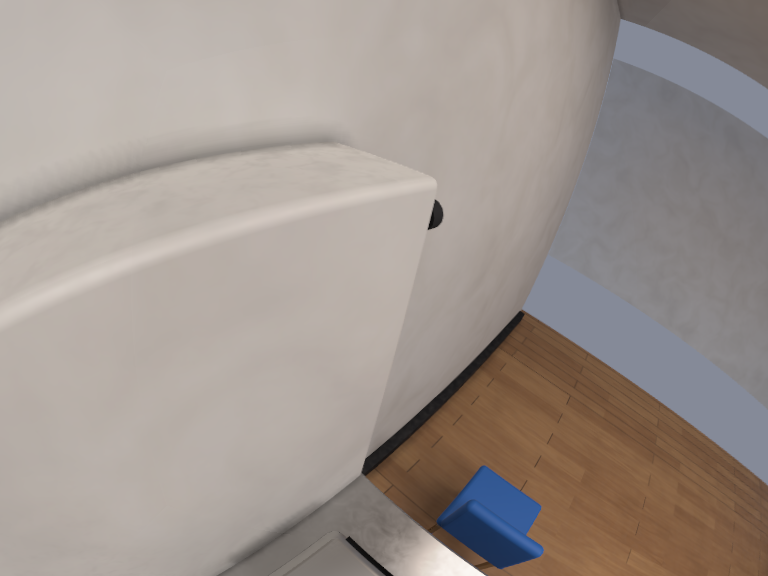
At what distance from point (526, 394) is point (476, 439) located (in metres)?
0.702

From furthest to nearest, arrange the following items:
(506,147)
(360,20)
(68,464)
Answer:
(506,147) → (360,20) → (68,464)

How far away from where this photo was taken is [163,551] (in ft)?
1.107

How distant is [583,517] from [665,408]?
1918 mm

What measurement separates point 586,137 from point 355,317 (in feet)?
8.690

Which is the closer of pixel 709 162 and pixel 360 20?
pixel 360 20

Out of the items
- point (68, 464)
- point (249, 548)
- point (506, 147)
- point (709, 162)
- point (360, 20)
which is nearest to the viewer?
point (68, 464)

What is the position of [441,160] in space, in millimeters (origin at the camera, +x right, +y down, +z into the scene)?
(147, -326, 770)

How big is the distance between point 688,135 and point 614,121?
117.0cm

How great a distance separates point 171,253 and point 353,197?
0.589 feet

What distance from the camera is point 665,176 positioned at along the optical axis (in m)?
3.122

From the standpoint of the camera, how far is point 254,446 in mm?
395

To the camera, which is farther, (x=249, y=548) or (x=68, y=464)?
(x=249, y=548)

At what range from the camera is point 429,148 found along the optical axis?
70.9cm

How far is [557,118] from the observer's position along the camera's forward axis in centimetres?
129.7

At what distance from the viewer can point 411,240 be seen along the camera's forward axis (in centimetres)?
42.6

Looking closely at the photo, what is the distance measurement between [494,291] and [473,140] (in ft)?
4.026

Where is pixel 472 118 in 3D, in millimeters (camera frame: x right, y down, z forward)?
(241, -461, 771)

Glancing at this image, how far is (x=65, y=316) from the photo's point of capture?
0.141m

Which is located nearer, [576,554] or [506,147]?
[506,147]

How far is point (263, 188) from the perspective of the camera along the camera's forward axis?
11.16 inches

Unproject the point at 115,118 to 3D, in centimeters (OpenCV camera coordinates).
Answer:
(-30.7, -19.4, 24.0)

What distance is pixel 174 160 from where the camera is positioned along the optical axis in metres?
0.329
